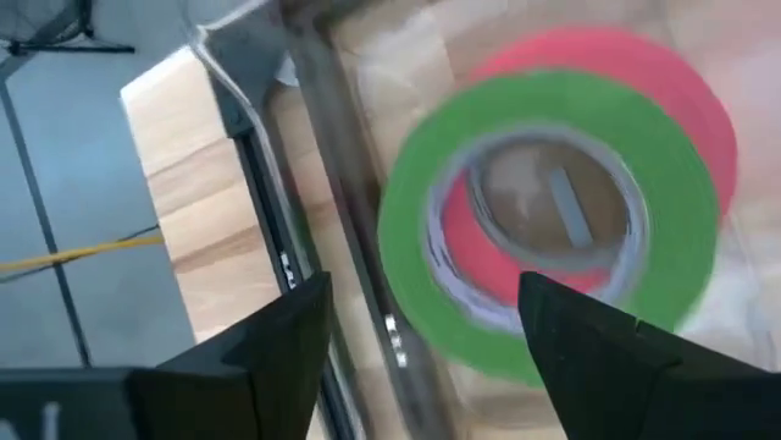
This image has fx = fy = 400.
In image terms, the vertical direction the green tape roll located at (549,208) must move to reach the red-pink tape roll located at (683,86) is up.
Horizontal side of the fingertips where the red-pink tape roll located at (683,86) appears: right
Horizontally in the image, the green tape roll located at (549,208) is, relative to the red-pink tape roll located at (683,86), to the left.
